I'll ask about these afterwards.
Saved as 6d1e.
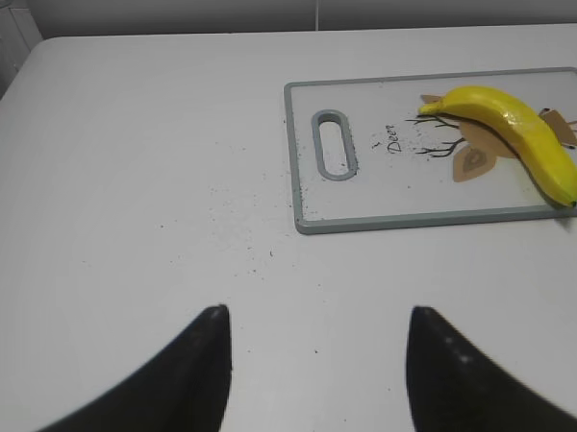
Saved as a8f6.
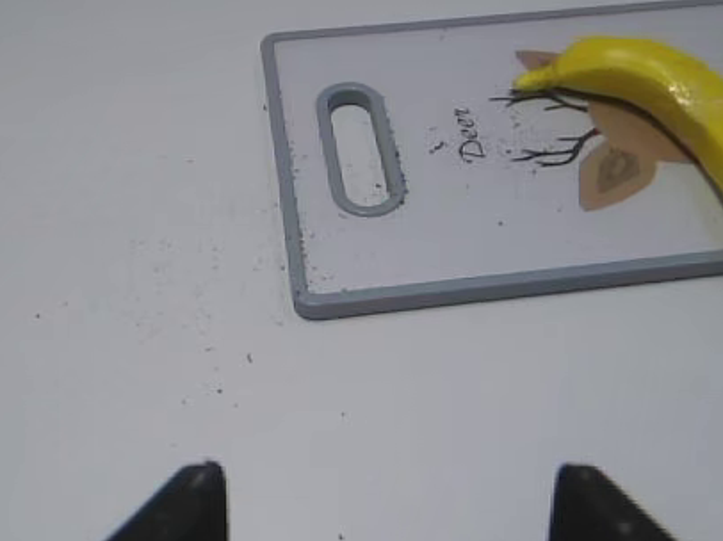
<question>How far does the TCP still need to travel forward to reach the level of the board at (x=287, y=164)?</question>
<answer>38 cm</answer>
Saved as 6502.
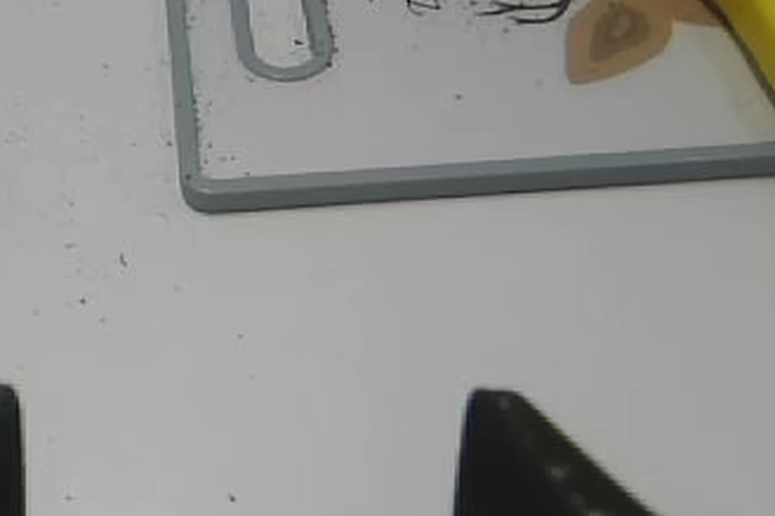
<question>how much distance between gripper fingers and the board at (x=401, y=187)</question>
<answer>32 cm</answer>
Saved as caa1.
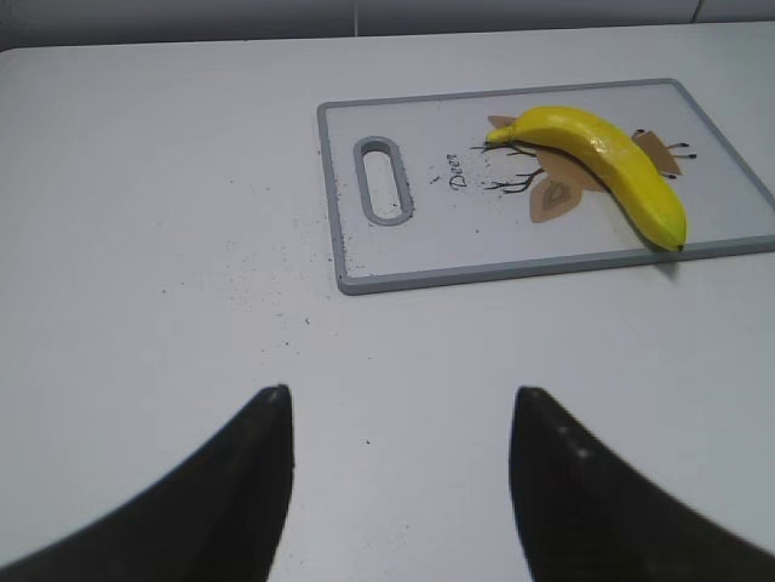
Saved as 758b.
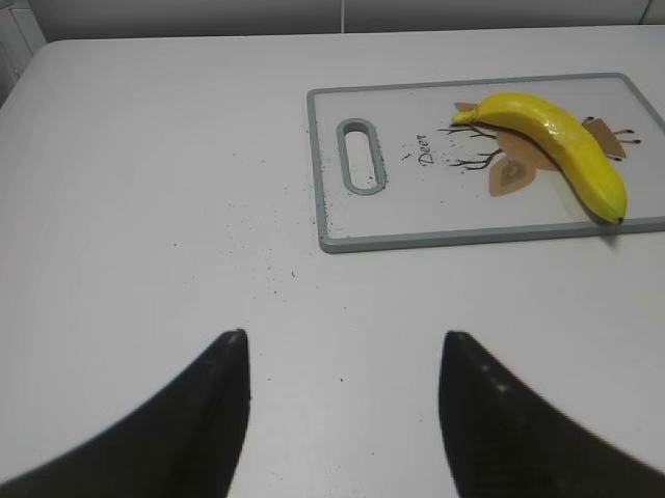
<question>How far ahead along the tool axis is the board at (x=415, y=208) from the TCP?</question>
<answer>33 cm</answer>
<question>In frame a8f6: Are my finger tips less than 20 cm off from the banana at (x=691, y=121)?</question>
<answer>no</answer>
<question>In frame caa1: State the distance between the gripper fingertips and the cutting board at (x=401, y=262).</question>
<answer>33 cm</answer>
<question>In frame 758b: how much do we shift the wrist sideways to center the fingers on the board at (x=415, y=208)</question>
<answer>right: 7 cm</answer>
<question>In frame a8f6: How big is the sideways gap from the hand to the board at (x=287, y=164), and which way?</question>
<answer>left: 5 cm</answer>
